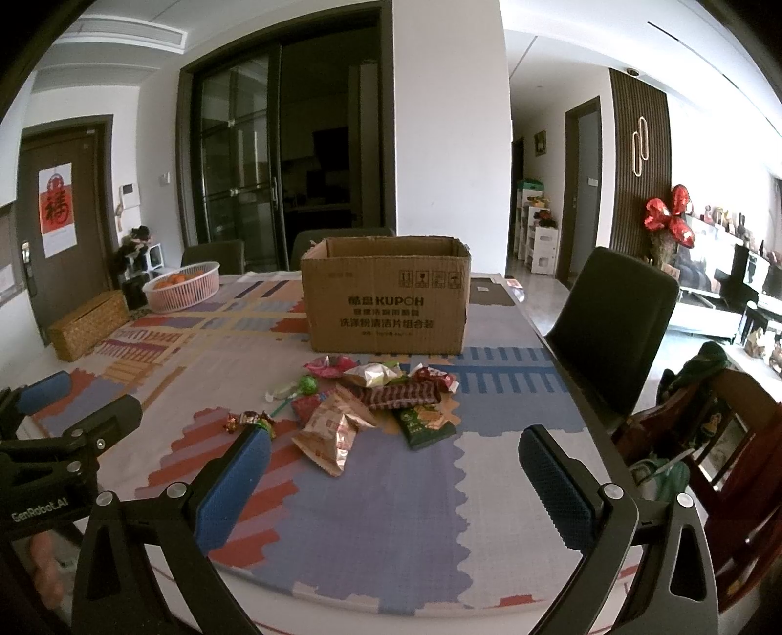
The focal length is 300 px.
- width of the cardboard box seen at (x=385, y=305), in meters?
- roughly 0.231 m
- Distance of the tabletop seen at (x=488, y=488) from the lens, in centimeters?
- roughly 24.3 cm
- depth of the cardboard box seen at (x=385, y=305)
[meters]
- roughly 0.413 m
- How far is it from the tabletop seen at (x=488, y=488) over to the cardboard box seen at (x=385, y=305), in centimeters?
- roughly 26.9 cm
